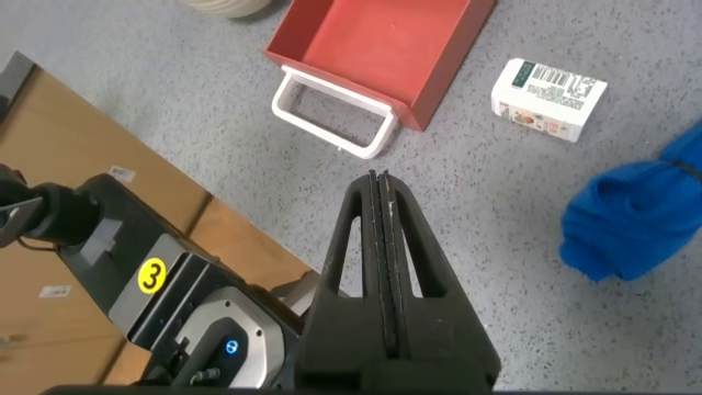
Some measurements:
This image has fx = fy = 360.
1. Estimate depth: the spot at pixel (251, 271).
A. 1327 millimetres
B. 1948 millimetres
A. 1327 millimetres
2. Tell me how far into the scene the handle located at (333, 112) sits, measured from the camera.
A. 259 millimetres
B. 160 millimetres
C. 420 millimetres
D. 99 millimetres
C. 420 millimetres
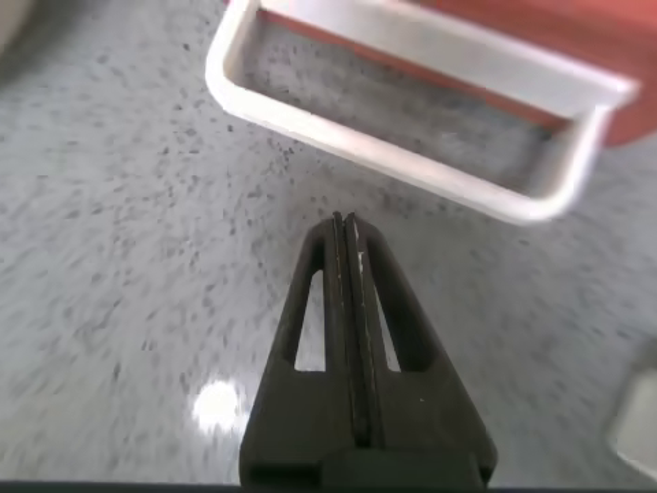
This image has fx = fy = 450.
3. Estimate depth: the drawer located at (639, 62).
A. 80 millimetres
B. 146 millimetres
C. 268 millimetres
B. 146 millimetres
4. Tell me how far into the scene the spot at pixel (341, 49) sits, measured from the camera.
A. 217 millimetres
B. 448 millimetres
C. 105 millimetres
D. 51 millimetres
A. 217 millimetres
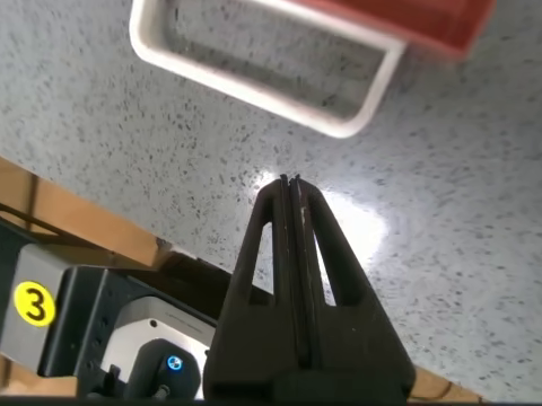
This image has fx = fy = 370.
5. Estimate depth: the spot at pixel (174, 33).
A. 438 millimetres
B. 239 millimetres
B. 239 millimetres
6. Tell me how far into the scene the spot at pixel (143, 373) sits, measured from the camera.
A. 1321 millimetres
B. 193 millimetres
C. 367 millimetres
D. 696 millimetres
C. 367 millimetres
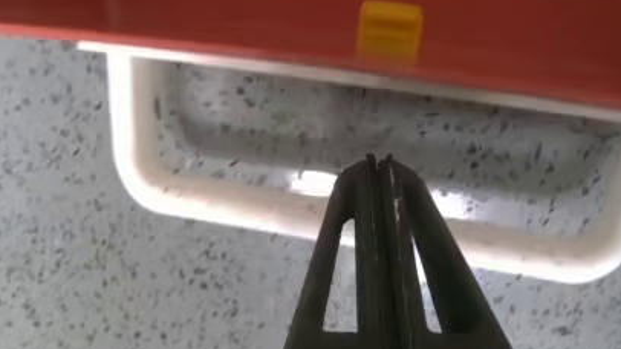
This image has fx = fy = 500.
7. Estimate depth: the white handle located at (305, 215).
A. 419 millimetres
B. 164 millimetres
C. 262 millimetres
B. 164 millimetres
8. Tell me how far into the scene the spot at pixel (202, 293) sits, measured from the camera.
A. 203 millimetres
B. 341 millimetres
A. 203 millimetres
